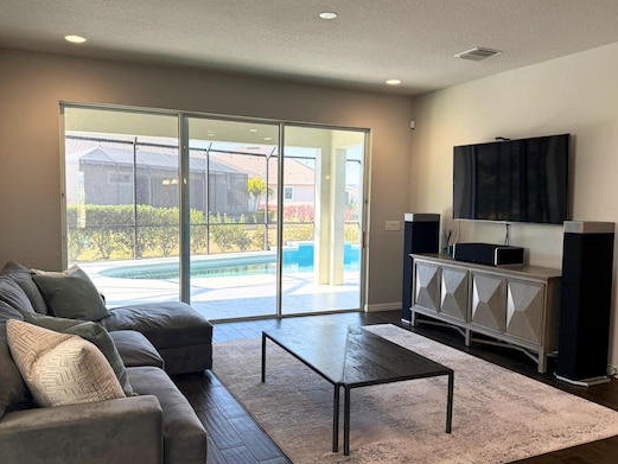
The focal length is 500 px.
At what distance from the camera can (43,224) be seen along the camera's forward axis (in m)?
4.68

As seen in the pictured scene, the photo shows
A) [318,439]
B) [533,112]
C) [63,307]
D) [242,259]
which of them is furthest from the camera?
[242,259]

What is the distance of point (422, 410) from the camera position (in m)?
3.28

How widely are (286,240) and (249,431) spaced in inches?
122

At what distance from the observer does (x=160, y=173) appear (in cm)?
520

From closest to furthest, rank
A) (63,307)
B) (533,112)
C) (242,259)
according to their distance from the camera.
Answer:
1. (63,307)
2. (533,112)
3. (242,259)

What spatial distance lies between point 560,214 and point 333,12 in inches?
103

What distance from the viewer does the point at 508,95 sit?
5.09 metres

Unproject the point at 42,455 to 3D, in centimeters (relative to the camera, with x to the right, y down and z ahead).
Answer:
(-94, 78, 174)

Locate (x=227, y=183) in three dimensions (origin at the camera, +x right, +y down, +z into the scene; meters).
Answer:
(-0.90, -0.53, 5.53)

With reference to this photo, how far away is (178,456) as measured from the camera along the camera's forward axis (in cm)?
198

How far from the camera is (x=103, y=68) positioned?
4.82 m

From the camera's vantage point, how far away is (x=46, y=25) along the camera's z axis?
3.86m

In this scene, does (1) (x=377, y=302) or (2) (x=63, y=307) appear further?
(1) (x=377, y=302)

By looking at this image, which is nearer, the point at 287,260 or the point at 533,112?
the point at 533,112

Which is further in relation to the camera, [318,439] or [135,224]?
[135,224]

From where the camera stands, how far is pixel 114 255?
5.04 meters

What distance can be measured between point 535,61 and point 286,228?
3039 millimetres

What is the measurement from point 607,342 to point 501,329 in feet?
2.70

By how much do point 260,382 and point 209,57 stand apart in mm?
2966

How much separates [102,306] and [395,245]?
12.4 ft

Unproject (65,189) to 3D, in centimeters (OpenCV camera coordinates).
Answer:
(-234, -41, 480)

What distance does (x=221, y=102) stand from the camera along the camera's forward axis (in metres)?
5.31
